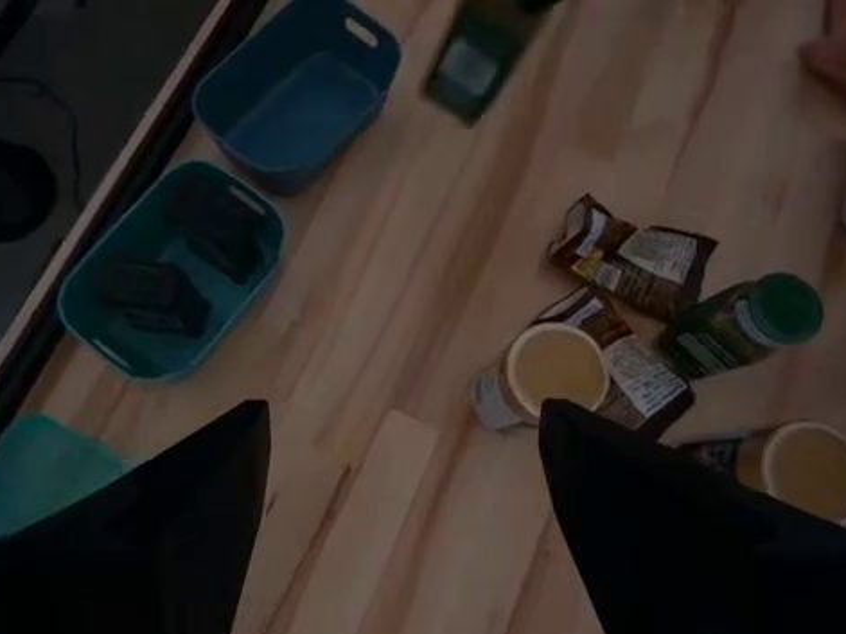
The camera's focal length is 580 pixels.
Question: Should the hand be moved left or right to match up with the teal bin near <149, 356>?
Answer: Should be left.

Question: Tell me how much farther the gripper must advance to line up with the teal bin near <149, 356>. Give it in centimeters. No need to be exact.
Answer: Roughly 31cm.

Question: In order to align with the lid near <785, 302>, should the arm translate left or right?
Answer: I'd say right.

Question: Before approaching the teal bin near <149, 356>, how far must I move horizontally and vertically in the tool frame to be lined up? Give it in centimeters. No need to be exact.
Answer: The gripper should go 17cm left and 11cm down.

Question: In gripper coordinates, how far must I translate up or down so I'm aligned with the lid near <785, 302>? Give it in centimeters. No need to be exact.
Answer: The gripper should go 5cm down.

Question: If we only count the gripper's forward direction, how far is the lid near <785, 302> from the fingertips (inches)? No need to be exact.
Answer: About 9in along the axis.

